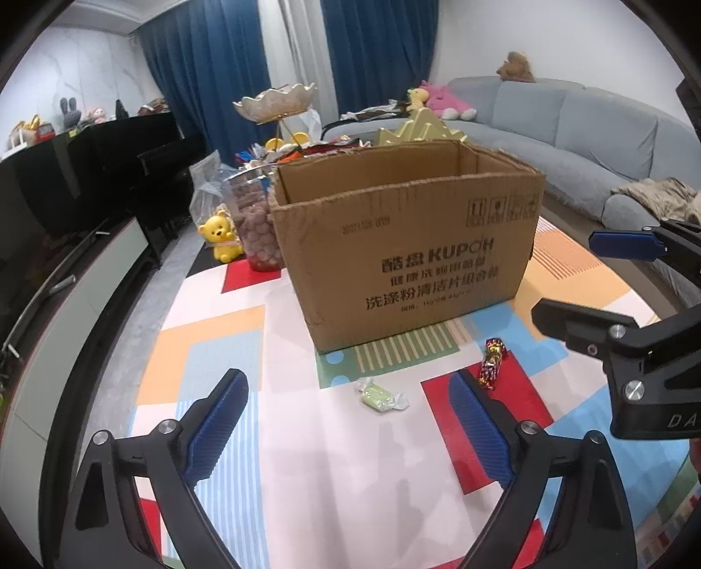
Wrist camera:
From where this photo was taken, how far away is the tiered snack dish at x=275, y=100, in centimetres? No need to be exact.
43 centimetres
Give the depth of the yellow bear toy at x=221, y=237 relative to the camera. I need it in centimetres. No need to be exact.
40 centimetres
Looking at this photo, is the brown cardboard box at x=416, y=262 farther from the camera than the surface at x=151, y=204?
no
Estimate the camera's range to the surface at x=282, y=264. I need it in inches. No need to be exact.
15 inches
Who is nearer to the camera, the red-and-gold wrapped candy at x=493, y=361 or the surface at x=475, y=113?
the red-and-gold wrapped candy at x=493, y=361
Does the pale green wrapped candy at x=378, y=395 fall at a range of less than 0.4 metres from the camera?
yes
